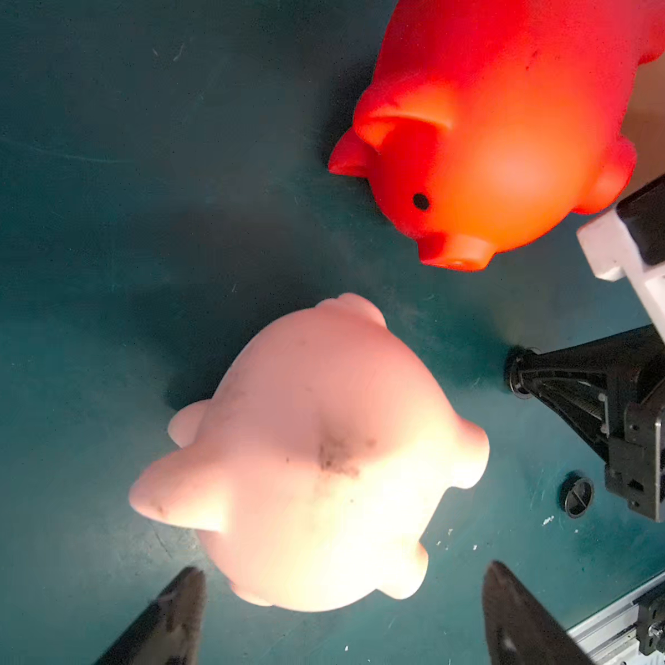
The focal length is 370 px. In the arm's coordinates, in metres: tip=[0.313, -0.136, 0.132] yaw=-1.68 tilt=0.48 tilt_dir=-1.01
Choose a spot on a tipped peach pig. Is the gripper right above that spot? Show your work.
Tipped peach pig: at (321, 460)
Spot straight below the gripper: (322, 517)
Offset right in the image ≈ 0.000 m
Offset up in the image ≈ 0.016 m
Image right, in the arm's axes = (cos(yaw), sin(yaw)) = (cos(-1.68), sin(-1.68)) = (-0.109, -0.994)
Image up, in the arm's axes = (-sin(yaw), cos(yaw)) = (0.994, -0.109)
Move = offset right · image right + offset up · image up = 0.000 · (-0.109, -0.994) + 0.016 · (0.994, -0.109) = (0.016, -0.002) m
Goal = tip + move = (0.313, -0.136) + (0.016, -0.002) = (0.329, -0.138) m
Length of the move = √(0.016² + (-0.002)²) = 0.016 m
Lined up (within 0.02 m)? 0.016 < 0.02, so yes
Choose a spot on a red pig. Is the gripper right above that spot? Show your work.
Red pig: at (495, 132)
Spot straight below the gripper: (322, 517)
Offset right in the image ≈ 0.067 m
Offset up in the image ≈ 0.110 m
Image right, in the arm's axes = (cos(yaw), sin(yaw)) = (cos(-1.68), sin(-1.68)) = (-0.109, -0.994)
Image up, in the arm's axes = (-sin(yaw), cos(yaw)) = (0.994, -0.109)
Move = offset right · image right + offset up · image up = 0.067 · (-0.109, -0.994) + 0.110 · (0.994, -0.109) = (0.102, -0.079) m
Goal = tip + move = (0.313, -0.136) + (0.102, -0.079) = (0.415, -0.215) m
Length of the move = √(0.102² + (-0.079)²) = 0.129 m
Lined up (within 0.02 m)? 0.129 ≥ 0.02, so no
